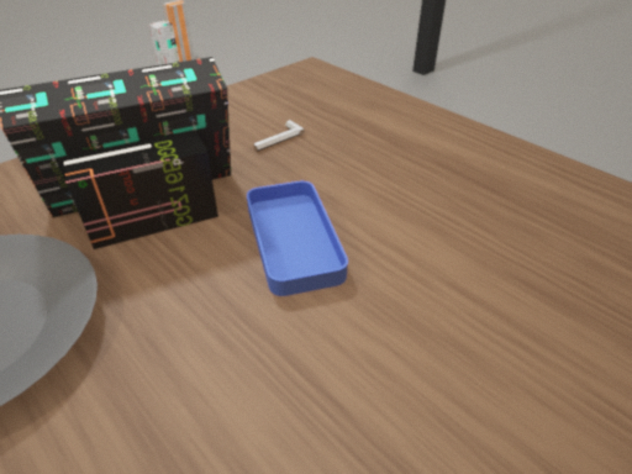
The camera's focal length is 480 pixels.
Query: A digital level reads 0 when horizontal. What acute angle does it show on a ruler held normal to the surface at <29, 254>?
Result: Approx. 70 deg.
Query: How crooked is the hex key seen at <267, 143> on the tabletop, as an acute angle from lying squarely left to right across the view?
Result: Approx. 39 deg.
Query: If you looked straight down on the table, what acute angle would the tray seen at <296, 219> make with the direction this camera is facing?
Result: Approx. 15 deg.
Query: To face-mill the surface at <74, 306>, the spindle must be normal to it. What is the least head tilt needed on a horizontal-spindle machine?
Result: Approx. 70 deg.
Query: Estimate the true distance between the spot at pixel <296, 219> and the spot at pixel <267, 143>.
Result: Approx. 13 centimetres.
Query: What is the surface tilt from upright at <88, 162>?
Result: Approx. 90 deg.
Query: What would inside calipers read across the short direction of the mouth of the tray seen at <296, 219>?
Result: Approx. 6 centimetres.
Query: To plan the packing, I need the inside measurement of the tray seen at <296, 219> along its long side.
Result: Approx. 12 centimetres.
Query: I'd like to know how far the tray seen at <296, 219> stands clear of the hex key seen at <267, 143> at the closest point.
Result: Approx. 9 centimetres.
